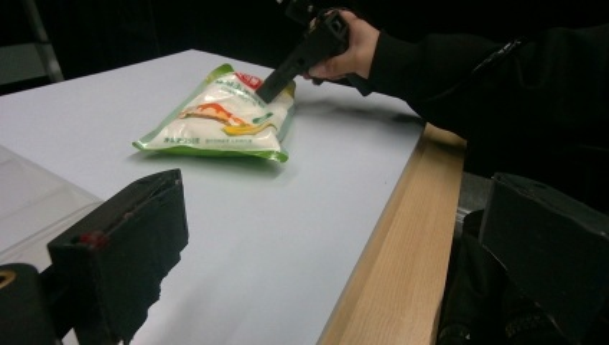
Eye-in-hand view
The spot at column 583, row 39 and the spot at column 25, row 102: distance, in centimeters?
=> Somewhere around 62.4 centimeters.
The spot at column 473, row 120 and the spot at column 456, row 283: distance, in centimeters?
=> Somewhere around 19.7 centimeters.
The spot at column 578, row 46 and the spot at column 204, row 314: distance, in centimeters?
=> Somewhere around 38.6 centimeters.
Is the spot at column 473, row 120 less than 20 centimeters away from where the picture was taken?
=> No.
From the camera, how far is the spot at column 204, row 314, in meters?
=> Around 0.184 meters.
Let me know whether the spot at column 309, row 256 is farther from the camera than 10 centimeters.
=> Yes.
